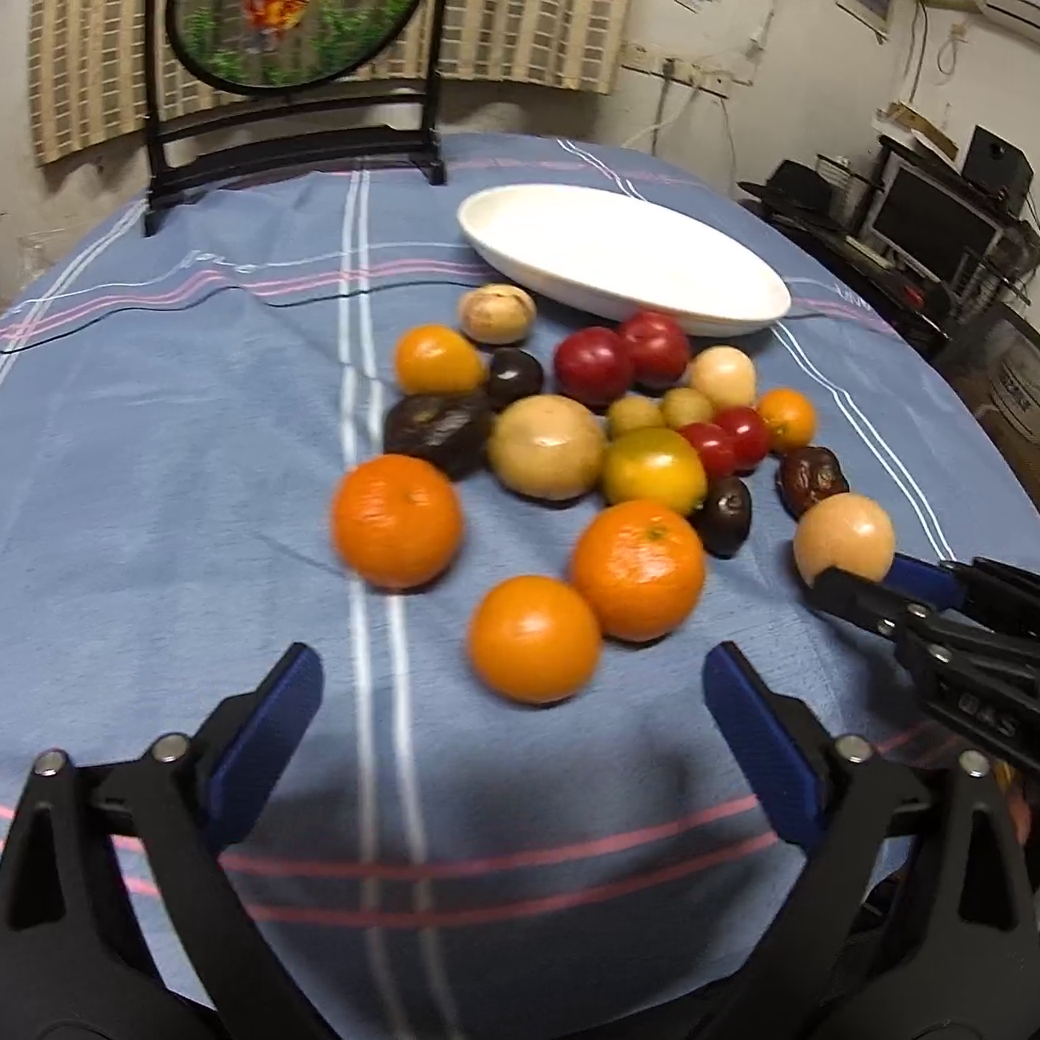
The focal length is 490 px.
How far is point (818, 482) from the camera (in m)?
0.20
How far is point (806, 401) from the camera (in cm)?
22.2
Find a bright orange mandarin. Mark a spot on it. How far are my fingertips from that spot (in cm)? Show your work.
Where the fingertips would meet: pixel (509, 636), depth ≈ 13.1 cm
Bright orange mandarin: pixel (535, 634), depth ≈ 12.7 cm
Forward = object depth - fingertip depth = 12.7 - 13.1 = -0.4 cm
Right of the fingertips ≈ 0.7 cm
Down from the fingertips ≈ -0.2 cm
Total distance = sqrt(forward^2 + right^2 + down^2) = sqrt((-0.4)^2 + 0.7^2 + (-0.2)^2) = 0.8 cm
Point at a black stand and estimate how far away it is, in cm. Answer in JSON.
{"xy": [326, 146], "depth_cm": 43.4}
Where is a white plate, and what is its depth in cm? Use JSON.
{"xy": [606, 254], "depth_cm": 35.4}
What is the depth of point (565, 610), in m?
0.13
